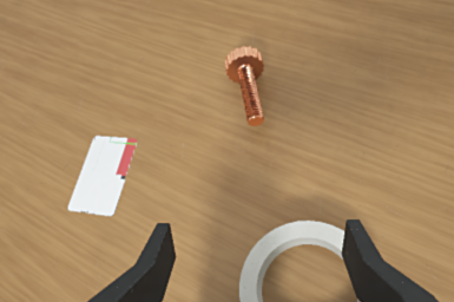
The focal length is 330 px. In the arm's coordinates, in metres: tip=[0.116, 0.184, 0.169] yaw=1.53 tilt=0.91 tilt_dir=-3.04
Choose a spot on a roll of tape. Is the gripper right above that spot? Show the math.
Roll of tape: pixel (257, 274)
Where the gripper would land if it went straight down: (284, 273)
Offset right in the image ≈ -0.018 m
Offset up in the image ≈ -0.004 m
Image right, in the arm's axes = (cos(yaw), sin(yaw)) = (cos(1.53), sin(1.53)) = (0.041, 0.999)
Image up, in the arm's axes = (-sin(yaw), cos(yaw)) = (-0.999, 0.041)
Move = offset right × image right + offset up × image up = -0.018 × (0.041, 0.999) + (-0.004) × (-0.999, 0.041) = (0.003, -0.018) m
Target = tip + move = (0.116, 0.184) + (0.003, -0.018) = (0.119, 0.166) m
Distance to move = √(0.003² + (-0.018)²) = 0.018 m
Lined up (within 0.02 m)? 0.018 < 0.02, so yes
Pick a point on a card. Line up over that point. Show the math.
Card: pixel (103, 176)
Where the gripper would land if it went straight down: (284, 273)
Offset right in the image ≈ -0.184 m
Offset up in the image ≈ 0.106 m
Image right, in the arm's axes = (cos(yaw), sin(yaw)) = (cos(1.53), sin(1.53)) = (0.041, 0.999)
Image up, in the arm's axes = (-sin(yaw), cos(yaw)) = (-0.999, 0.041)
Move = offset right × image right + offset up × image up = -0.184 × (0.041, 0.999) + 0.106 × (-0.999, 0.041) = (-0.113, -0.179) m
Target = tip + move = (0.116, 0.184) + (-0.113, -0.179) = (0.003, 0.005) m
Distance to move = √((-0.113)² + (-0.179)²) = 0.212 m
Lined up already (within 0.02 m)? 0.212 ≥ 0.02, so no
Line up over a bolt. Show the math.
Bolt: pixel (245, 71)
Where the gripper would land if it went straight down: (284, 273)
Offset right in the image ≈ -0.027 m
Offset up in the image ≈ 0.191 m
Image right, in the arm's axes = (cos(yaw), sin(yaw)) = (cos(1.53), sin(1.53)) = (0.041, 0.999)
Image up, in the arm's axes = (-sin(yaw), cos(yaw)) = (-0.999, 0.041)
Move = offset right × image right + offset up × image up = -0.027 × (0.041, 0.999) + 0.191 × (-0.999, 0.041) = (-0.192, -0.019) m
Target = tip + move = (0.116, 0.184) + (-0.192, -0.019) = (-0.076, 0.165) m
Distance to move = √((-0.192)² + (-0.019)²) = 0.193 m
Lined up already (within 0.02 m)? 0.193 ≥ 0.02, so no
